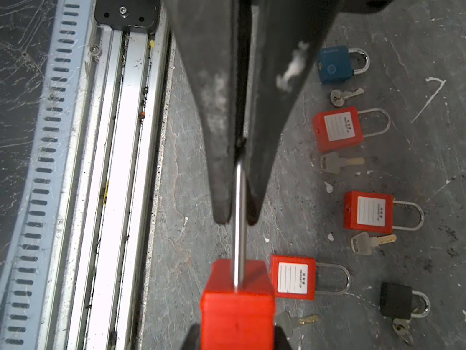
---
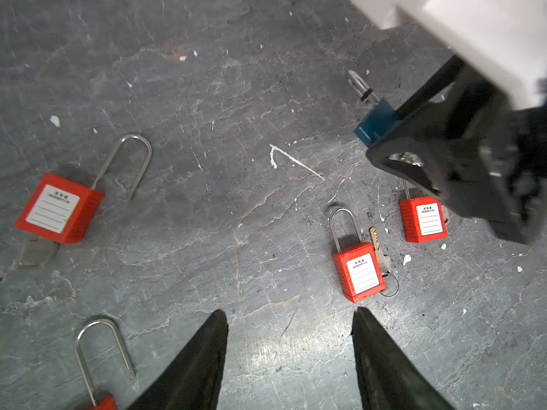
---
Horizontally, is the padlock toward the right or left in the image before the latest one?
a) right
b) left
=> a
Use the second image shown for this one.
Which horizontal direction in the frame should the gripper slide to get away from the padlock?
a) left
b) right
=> a
